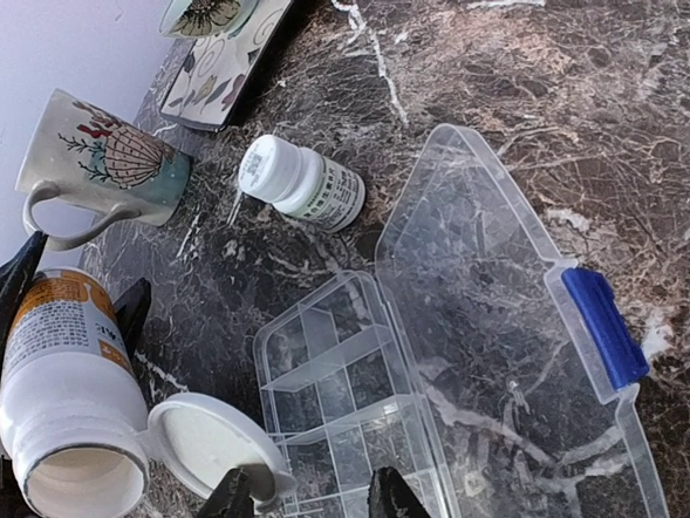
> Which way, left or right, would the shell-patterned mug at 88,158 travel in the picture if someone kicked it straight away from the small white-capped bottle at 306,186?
Left
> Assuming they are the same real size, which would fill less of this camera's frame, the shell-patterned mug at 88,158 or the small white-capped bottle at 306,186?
The shell-patterned mug
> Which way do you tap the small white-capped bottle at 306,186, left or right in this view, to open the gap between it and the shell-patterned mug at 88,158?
Right
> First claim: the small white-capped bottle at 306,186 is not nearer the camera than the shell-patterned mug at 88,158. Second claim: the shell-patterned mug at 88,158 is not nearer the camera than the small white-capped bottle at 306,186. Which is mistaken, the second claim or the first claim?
The first claim
